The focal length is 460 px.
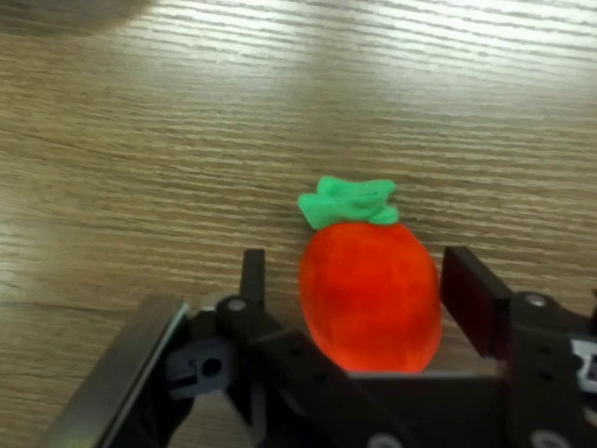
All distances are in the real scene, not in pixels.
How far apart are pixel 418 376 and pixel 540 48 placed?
0.148m

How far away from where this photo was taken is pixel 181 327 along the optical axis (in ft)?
0.371

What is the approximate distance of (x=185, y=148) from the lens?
19.0cm

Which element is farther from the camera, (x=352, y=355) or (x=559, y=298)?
(x=559, y=298)

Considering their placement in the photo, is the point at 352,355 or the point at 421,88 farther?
the point at 421,88

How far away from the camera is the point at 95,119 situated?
190 millimetres

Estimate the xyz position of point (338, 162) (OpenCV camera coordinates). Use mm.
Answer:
(16, -25, 190)

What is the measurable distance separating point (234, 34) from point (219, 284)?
4.11 inches

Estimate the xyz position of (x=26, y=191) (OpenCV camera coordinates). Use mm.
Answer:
(-119, -14, 195)

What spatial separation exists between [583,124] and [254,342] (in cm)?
16.4

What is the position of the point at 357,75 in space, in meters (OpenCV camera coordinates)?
(0.024, -0.060, 0.186)

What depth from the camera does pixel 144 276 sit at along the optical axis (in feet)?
0.647

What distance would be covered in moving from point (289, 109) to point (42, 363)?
15.9 centimetres

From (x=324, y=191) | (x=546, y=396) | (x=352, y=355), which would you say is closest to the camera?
(x=546, y=396)

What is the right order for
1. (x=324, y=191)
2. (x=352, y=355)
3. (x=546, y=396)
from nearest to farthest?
(x=546, y=396)
(x=352, y=355)
(x=324, y=191)

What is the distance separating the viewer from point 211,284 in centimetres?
19.7

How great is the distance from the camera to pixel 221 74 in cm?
18.7

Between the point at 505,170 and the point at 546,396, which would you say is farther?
the point at 505,170

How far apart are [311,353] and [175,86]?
0.136m

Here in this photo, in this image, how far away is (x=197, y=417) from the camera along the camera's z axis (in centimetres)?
20.4

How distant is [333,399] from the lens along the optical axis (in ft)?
0.262

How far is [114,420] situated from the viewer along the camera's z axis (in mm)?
81

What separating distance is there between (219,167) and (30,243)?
92 millimetres
